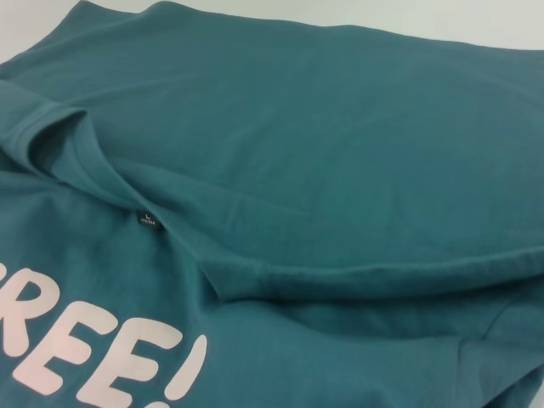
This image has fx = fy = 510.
[request] At what distance from the camera does the point at (x=151, y=28) appear?
A. 43.7 in B. 21.8 in
[reply] B.
[request] How far is the point at (x=354, y=227) from me, looking through this camera?
A. 5.8 in B. 3.9 in C. 12.9 in D. 8.6 in
[reply] C.
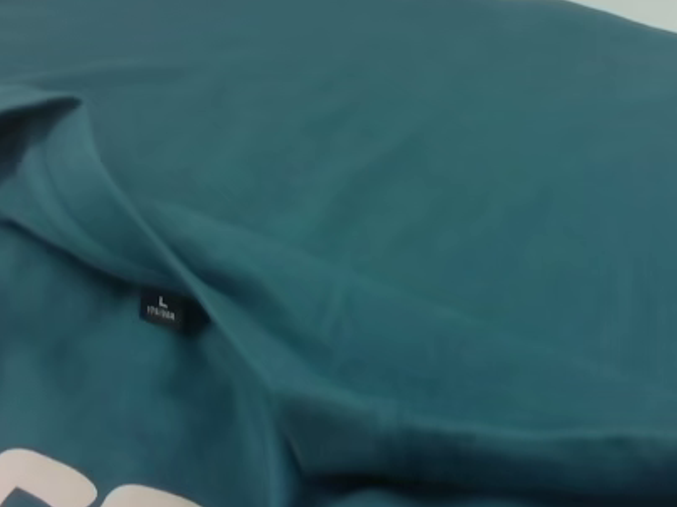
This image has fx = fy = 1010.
[request] At what distance from the camera does the point at (x=272, y=164) appear?
A. 16.8 in B. 76.2 in C. 35.8 in D. 7.9 in
[reply] A.
[request] How far is the point at (x=537, y=434) from me, looking through this camera?
A. 7.8 in B. 11.8 in
[reply] B.
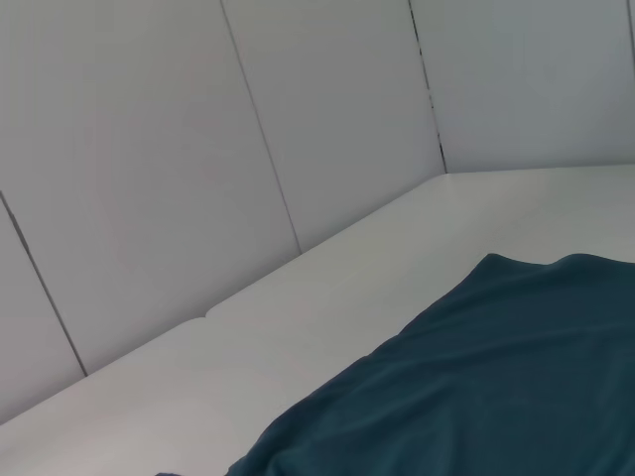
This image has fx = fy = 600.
[request] At what distance from the camera does the point at (x=378, y=166) appear?
A. 30.9 in B. 43.6 in
[reply] B.
[request] How far is the point at (x=417, y=117) from me, looking through this camera?
A. 45.4 in B. 64.8 in C. 132.3 in D. 92.6 in
[reply] A.
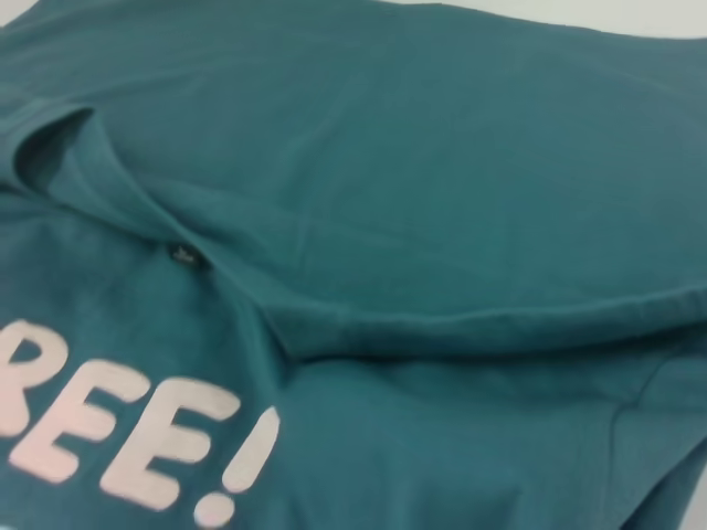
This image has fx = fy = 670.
[request] At what distance from the camera does the point at (x=127, y=266) appear?
A. 20.2 in B. 13.0 in
[reply] B.
[request] How far is the point at (x=149, y=242) from me, looking through this camera?
A. 24.3 in B. 13.5 in
[reply] B.
